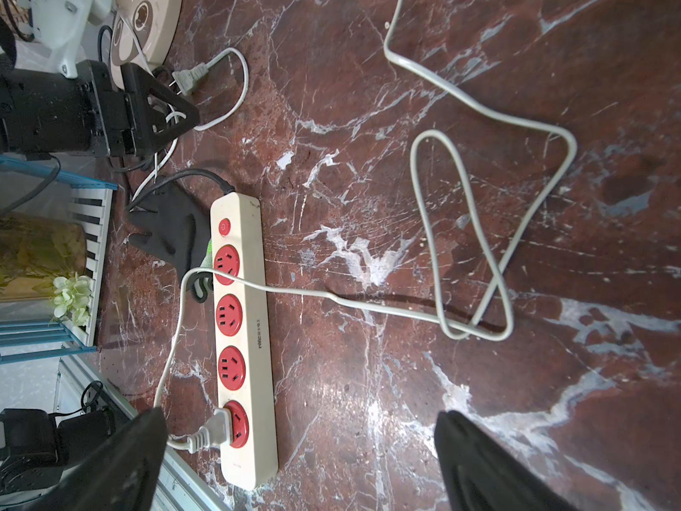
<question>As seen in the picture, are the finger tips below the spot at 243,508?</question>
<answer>No.</answer>
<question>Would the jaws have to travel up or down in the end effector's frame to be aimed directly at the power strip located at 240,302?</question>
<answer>In the gripper's frame, pointing straight at the power strip located at 240,302 requires the gripper to move down.</answer>
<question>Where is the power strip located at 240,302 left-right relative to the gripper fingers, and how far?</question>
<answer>Centering the tool tip on the power strip located at 240,302 calls for a sideways translation of 2.1in left.</answer>
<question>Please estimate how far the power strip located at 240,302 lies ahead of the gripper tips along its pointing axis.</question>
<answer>Depth-wise, along the approach, the power strip located at 240,302 lies in front of the fingers by 6.2in.</answer>
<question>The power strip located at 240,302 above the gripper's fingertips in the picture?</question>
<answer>Yes.</answer>
